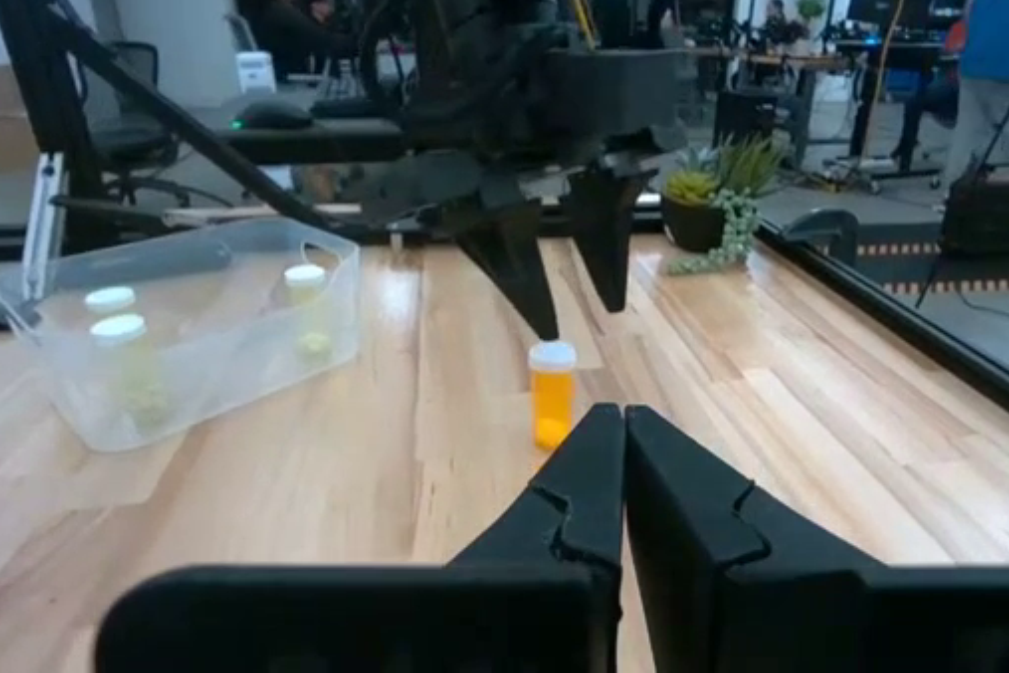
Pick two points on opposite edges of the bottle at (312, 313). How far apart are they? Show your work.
Physical span ≈ 6.4 cm
Opposite edges: (303, 266), (321, 354)
Span in the image = sqrt((321 - 303)^2 + (354 - 266)^2) = 90 px
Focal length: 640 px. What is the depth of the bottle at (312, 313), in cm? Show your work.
Distance from the camera = focal length * physical span / span in the image = 640 * 6.4 / 90 = 45.5 cm
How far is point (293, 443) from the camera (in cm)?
38.3
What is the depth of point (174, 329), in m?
0.508
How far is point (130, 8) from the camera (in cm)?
436.4
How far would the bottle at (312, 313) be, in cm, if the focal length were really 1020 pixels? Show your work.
Distance from the camera = focal length * physical span / span in the image = 1020 * 6.4 / 90 = 72.5 cm
